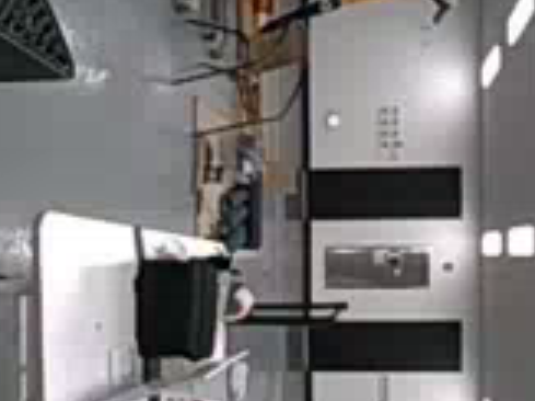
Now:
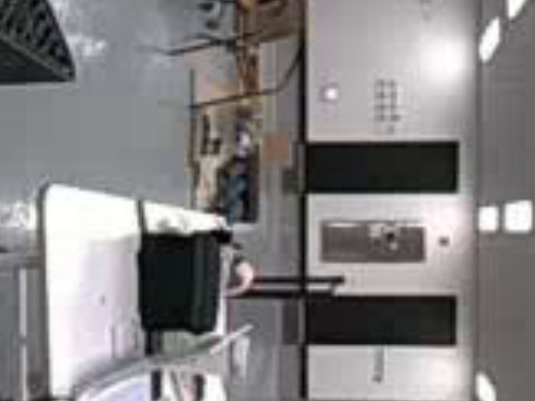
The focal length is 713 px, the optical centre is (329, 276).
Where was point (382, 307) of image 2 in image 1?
[384, 333]
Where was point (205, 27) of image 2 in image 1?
[207, 57]
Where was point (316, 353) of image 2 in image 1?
[320, 379]
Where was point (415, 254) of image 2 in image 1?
[419, 280]
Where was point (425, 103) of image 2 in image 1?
[426, 129]
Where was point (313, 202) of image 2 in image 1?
[316, 228]
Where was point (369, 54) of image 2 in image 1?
[370, 81]
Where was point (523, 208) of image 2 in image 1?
[526, 233]
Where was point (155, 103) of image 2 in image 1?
[156, 131]
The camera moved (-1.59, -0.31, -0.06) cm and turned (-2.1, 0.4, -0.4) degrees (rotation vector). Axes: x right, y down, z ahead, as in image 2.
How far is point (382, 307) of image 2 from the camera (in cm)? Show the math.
In image 1: (384, 333)
Lens distortion: small
Without the rotation = (384, 333) rotated by (2.1, -0.4, 0.4) degrees = (379, 307)
Parallax in x = 379 - 382 = -3 px, too small to triangulate
Depth ≈ 1059.9 cm
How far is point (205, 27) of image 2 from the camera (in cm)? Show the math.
In image 1: (207, 57)
Lens distortion: small
Without the rotation = (207, 57) rotated by (2.1, -0.4, 0.4) degrees = (202, 27)
Parallax in x = 202 - 205 = -3 px, too small to triangulate
Depth ≈ 483.5 cm
